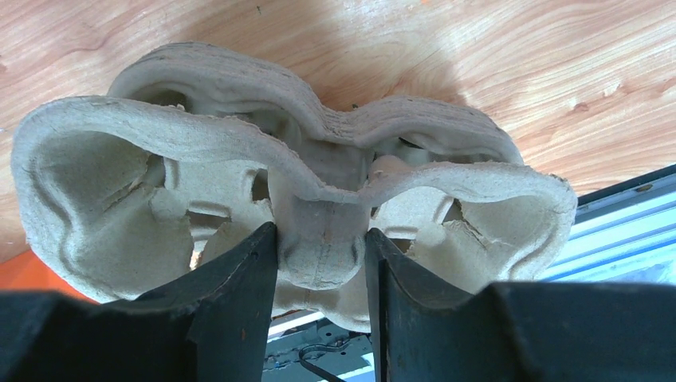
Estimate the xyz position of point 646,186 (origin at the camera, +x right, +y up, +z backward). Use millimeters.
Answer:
(267, 2, -289)

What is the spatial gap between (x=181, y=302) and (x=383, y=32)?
0.626 feet

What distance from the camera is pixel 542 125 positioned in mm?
247

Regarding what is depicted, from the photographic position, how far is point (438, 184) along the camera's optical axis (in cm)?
12.7

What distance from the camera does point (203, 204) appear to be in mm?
163

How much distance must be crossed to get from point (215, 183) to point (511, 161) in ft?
0.452

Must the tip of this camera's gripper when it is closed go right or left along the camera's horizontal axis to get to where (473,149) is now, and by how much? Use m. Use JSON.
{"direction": "right", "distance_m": 0.070}

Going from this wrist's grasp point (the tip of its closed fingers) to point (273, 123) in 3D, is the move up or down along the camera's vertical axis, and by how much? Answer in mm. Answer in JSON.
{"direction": "up", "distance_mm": 47}

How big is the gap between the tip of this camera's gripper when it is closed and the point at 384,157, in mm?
44

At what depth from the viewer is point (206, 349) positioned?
6.5 centimetres

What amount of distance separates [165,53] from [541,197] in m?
0.166

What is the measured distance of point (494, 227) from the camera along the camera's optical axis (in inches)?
6.11

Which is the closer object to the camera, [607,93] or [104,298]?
[104,298]

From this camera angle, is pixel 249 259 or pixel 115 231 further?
pixel 115 231

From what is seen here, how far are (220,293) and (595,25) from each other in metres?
0.263

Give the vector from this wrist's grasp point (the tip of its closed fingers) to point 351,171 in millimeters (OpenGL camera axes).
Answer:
(14, 26, -3)

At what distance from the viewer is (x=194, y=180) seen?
0.511ft

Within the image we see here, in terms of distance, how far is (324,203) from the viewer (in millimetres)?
127

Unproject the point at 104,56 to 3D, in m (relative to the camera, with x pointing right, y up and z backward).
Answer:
(-0.137, 0.079, -0.201)

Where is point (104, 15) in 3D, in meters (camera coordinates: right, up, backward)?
(-0.129, 0.097, -0.190)

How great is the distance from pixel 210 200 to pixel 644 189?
0.349 metres

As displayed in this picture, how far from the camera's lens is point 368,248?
11.9cm

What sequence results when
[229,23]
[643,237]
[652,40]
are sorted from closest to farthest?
[229,23]
[652,40]
[643,237]

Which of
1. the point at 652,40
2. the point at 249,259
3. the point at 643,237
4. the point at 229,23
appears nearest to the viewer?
the point at 249,259

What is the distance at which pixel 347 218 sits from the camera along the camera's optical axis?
0.130m

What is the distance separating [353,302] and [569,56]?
0.209m
